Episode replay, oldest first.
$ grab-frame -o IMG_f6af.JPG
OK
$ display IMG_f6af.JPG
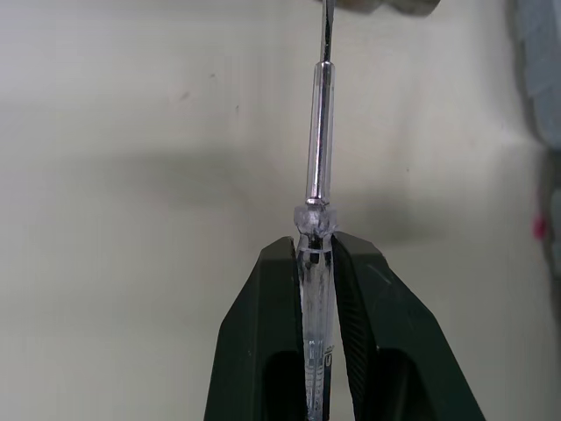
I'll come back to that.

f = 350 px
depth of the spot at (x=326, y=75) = 110 millimetres
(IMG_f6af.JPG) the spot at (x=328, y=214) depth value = 102 millimetres
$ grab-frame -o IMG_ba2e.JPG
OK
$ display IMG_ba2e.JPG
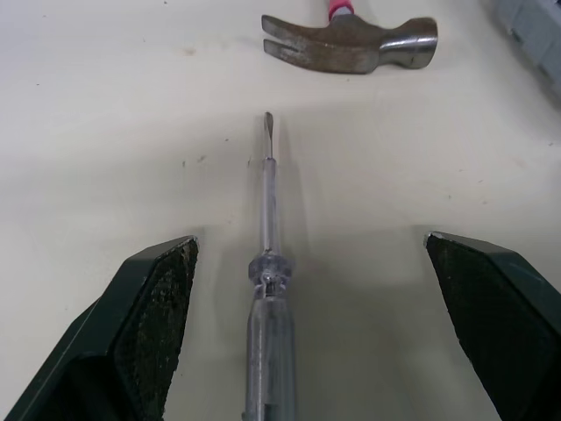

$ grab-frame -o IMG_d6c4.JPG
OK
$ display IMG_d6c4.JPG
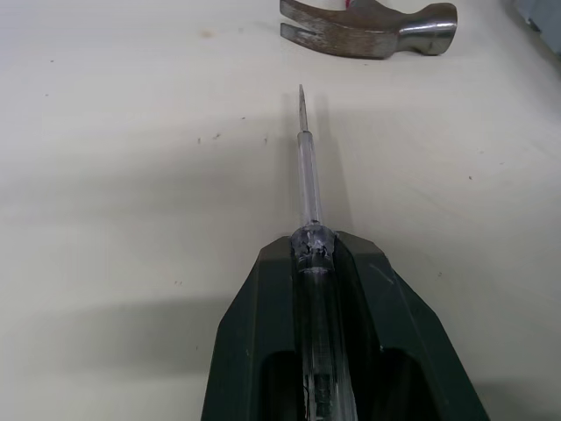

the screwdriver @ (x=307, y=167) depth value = 110 millimetres
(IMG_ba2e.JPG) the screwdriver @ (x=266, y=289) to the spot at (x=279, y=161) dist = 48 millimetres
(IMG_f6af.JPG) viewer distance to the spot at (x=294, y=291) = 70 millimetres
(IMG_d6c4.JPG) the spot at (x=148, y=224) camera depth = 106 millimetres
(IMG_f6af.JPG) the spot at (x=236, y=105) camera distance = 117 millimetres
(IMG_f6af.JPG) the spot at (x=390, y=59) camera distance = 126 millimetres
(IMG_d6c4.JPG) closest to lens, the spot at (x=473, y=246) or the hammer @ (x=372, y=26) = The spot at (x=473, y=246)
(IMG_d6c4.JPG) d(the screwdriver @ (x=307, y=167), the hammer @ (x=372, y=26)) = 72 millimetres
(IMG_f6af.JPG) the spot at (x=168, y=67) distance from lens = 115 millimetres
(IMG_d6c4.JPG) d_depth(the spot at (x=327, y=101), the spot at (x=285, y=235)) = 30 millimetres
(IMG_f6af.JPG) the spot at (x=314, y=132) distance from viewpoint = 111 millimetres
